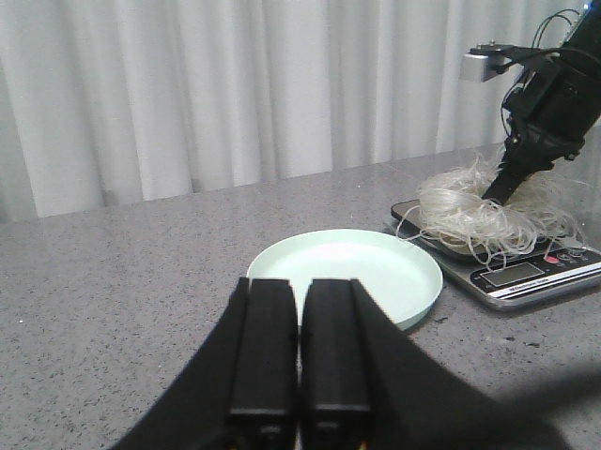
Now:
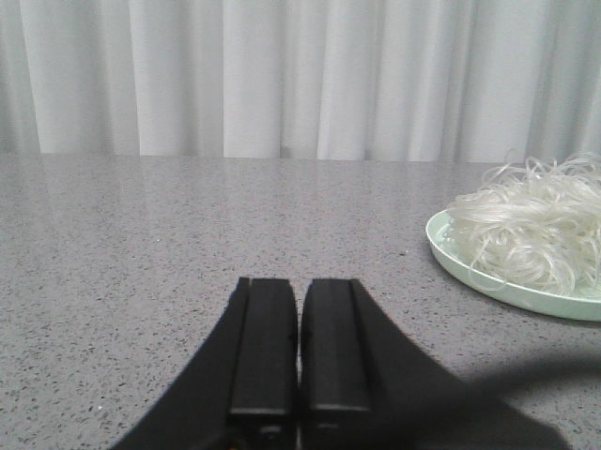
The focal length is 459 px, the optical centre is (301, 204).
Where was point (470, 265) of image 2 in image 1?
hidden
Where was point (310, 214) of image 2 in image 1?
[139, 278]
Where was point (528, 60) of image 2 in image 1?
[319, 83]
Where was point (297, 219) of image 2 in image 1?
[126, 289]
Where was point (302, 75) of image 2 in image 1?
[110, 119]
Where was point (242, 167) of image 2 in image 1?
[61, 228]
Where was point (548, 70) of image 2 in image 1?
[338, 88]
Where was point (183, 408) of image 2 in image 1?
on the gripper
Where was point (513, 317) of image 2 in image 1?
hidden
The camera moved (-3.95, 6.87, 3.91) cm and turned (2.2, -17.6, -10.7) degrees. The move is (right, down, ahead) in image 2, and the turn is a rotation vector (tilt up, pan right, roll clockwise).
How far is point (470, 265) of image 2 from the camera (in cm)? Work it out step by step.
Match in image 1: hidden, so can't triangulate
Estimated depth ~ 32.4 cm
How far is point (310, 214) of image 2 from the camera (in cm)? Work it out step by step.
Match in image 1: (139, 278)
Lens distortion: small
With the camera's turn undone = (139, 278) rotated by (-2.2, 17.6, 10.7) degrees = (273, 274)
Shift in y = 274 - 214 = 60 px
Pixels from centre = 274 - 204 = 70 px
Depth = (focal length * move down - pixels from centre * move ahead) / shift = (459 * 6.87 - 70 * 3.91) / 60 = (3153.33 - 273.7) / 60 = 2879.63 / 60 = 48.0 cm
